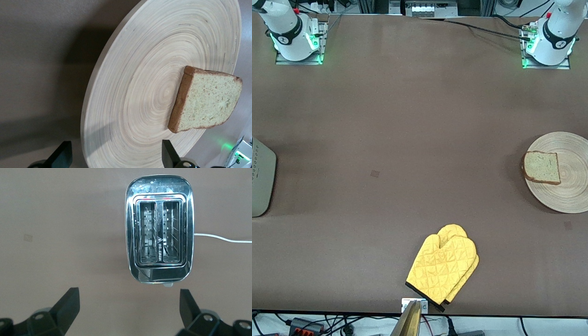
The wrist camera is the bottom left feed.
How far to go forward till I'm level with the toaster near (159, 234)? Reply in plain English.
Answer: Moving straight along its axis, the tool tip reaches the level of the toaster near (159, 234) after 229 mm.
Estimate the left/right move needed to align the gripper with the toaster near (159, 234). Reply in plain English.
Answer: The lateral offset of the toaster near (159, 234) from the gripper fingertips is 51 mm right.
